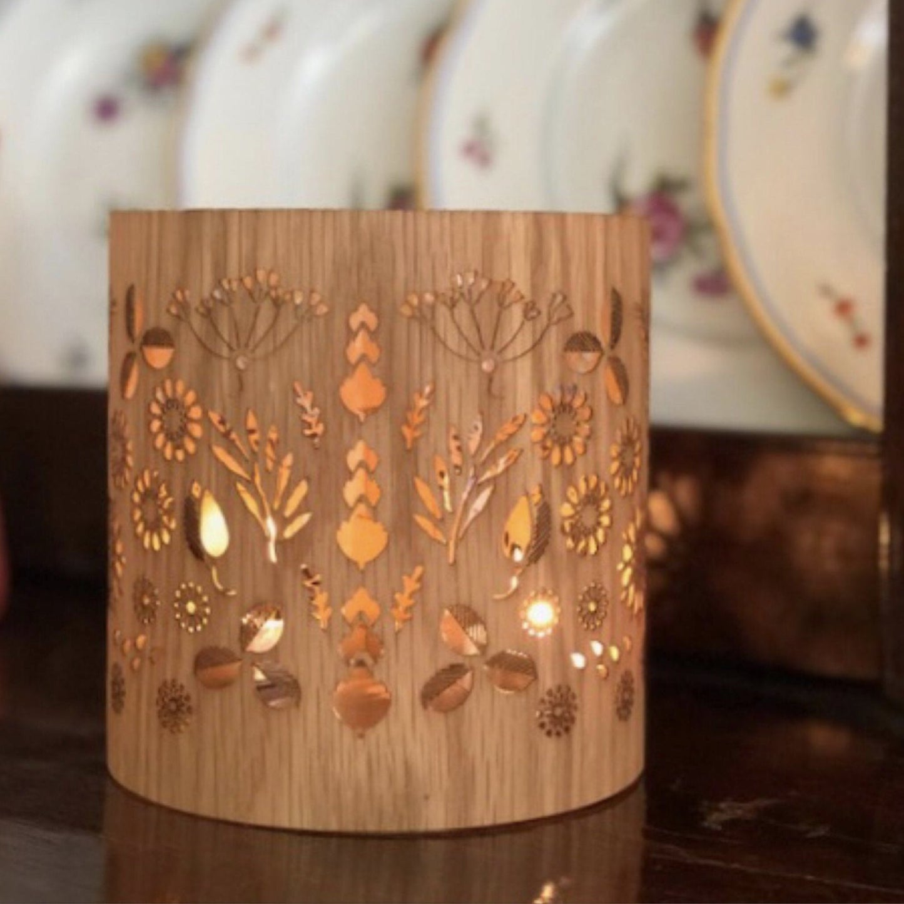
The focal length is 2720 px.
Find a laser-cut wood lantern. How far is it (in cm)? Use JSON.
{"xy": [379, 513], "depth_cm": 47.2}
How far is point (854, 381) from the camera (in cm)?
58.6
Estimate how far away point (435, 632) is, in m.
0.476
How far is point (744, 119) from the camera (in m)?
0.597
